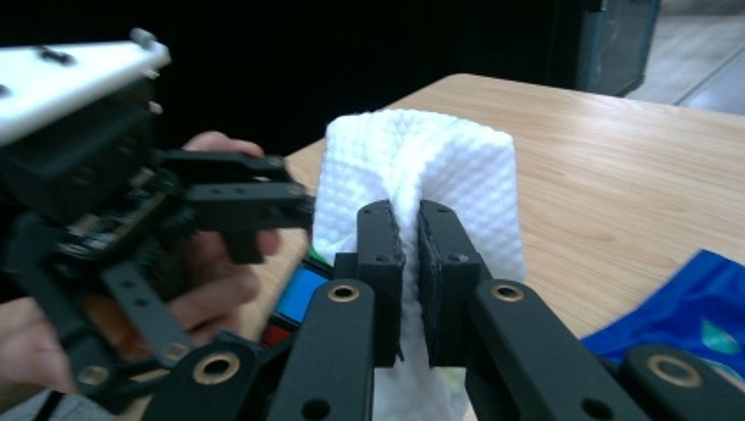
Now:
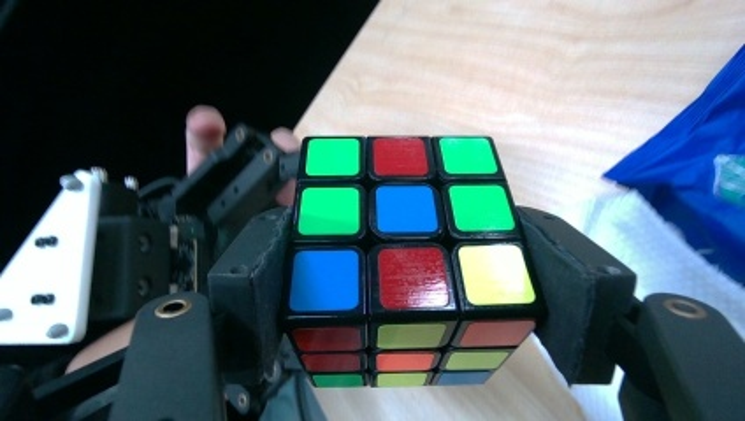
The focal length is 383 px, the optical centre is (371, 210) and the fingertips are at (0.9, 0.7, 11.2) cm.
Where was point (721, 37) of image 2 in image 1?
[633, 273]
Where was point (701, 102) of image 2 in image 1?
[639, 315]
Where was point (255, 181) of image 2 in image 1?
[269, 198]
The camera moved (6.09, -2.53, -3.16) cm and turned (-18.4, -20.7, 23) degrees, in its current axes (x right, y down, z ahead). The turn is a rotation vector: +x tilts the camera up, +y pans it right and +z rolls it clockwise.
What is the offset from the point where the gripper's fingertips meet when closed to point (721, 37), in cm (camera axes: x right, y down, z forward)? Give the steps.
Match in image 1: (633, 273)
Lens distortion: small
With the camera's turn undone = (633, 273) rotated by (18.4, 20.7, -23) degrees = (921, -52)
Shift in x = 921 - 721 = 200 px
Pixels from centre = 921 - 371 = 550 px
Depth = (focal length * move right - pixels from centre * move ahead) / shift = (383 * 6.09 - 550 * (-3.16)) / 200 = (2332.47 - (-1738)) / 200 = 4070.47 / 200 = 20.4 cm
Right of the camera ≈ 18.8 cm
Down from the camera ≈ -9.3 cm
From the fingertips = (right, down, depth) - fingertips = (18.8, -9.3, 20.4) - (0.9, 0.7, 11.2) = (17.9, -10.0, 9.2) cm
If I closed now, would that point be between the fingertips? no
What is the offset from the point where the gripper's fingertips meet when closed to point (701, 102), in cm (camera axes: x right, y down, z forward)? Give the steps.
Match in image 1: (639, 315)
Lens distortion: small
With the camera's turn undone = (639, 315) rotated by (18.4, 20.7, -23) degrees = (940, 7)
Shift in x = 940 - 701 = 239 px
Pixels from centre = 940 - 371 = 569 px
Depth = (focal length * move right - pixels from centre * move ahead) / shift = (383 * 6.09 - 569 * (-3.16)) / 239 = (2332.47 - (-1798.04)) / 239 = 4130.51 / 239 = 17.3 cm
Right of the camera ≈ 15.1 cm
Down from the camera ≈ -4.9 cm
From the fingertips = (right, down, depth) - fingertips = (15.1, -4.9, 17.3) - (0.9, 0.7, 11.2) = (14.2, -5.6, 6.1) cm
If I closed now, would that point be between the fingertips? no
